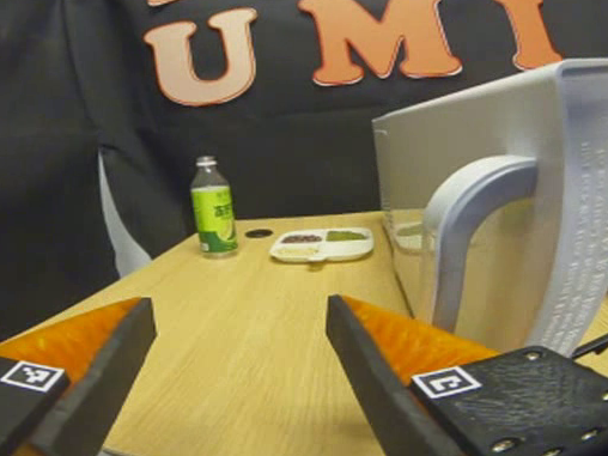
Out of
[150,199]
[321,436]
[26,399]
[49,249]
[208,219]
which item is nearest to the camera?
[26,399]

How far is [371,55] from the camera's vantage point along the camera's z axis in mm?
893

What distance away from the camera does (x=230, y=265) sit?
61.0 centimetres

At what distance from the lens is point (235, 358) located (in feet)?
1.107

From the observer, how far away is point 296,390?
284 millimetres

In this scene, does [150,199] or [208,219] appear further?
[150,199]

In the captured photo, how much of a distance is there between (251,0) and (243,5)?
0.096 ft

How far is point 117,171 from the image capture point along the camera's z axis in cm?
105.7

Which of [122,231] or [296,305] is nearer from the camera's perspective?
[296,305]

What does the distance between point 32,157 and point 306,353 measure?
2.873 ft

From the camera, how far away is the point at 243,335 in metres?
0.382

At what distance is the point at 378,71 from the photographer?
2.969 ft

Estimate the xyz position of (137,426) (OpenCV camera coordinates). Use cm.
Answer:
(-11.0, 17.6, 23.0)

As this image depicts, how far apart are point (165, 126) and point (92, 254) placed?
0.497m

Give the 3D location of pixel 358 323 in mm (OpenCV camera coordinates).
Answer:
(20, 39, 132)

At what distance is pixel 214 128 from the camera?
994mm

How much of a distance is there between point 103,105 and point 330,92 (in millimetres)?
699

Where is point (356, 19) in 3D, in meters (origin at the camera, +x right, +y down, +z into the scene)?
(0.162, -0.612, 0.869)

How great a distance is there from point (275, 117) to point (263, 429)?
34.74 inches

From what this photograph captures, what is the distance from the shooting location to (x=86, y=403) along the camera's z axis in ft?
0.247

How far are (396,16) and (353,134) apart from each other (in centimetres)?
39.5

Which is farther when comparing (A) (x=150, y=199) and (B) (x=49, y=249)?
(A) (x=150, y=199)

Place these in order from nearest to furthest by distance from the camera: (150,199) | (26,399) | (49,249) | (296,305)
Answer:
(26,399)
(296,305)
(49,249)
(150,199)
